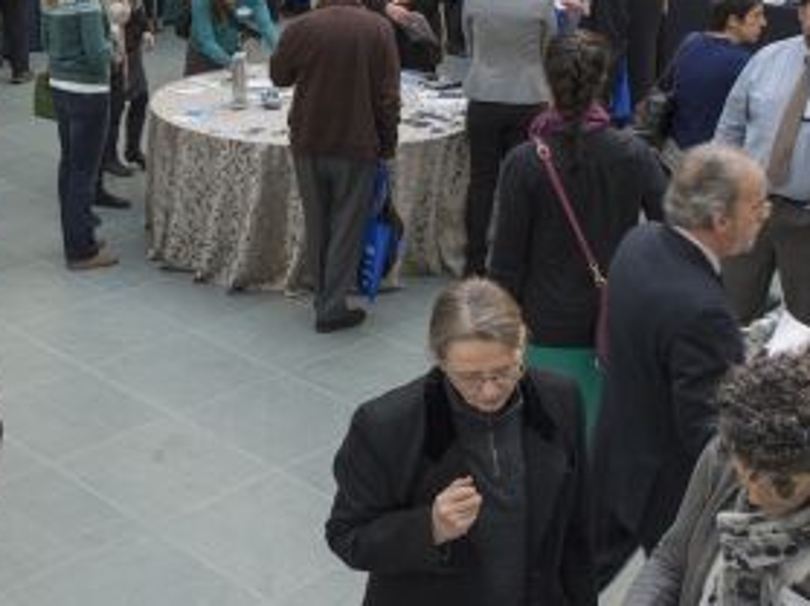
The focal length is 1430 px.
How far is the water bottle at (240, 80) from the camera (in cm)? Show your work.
Endpoints: (238, 51), (240, 110)
Physical size ≈ 28.8 cm
Apparent size = sqrt((240 - 238)^2 + (110 - 51)^2) = 59 px
Distance = focal length * physical size / apparent size = 1430 * 28.8 / 59 = 698.0 cm
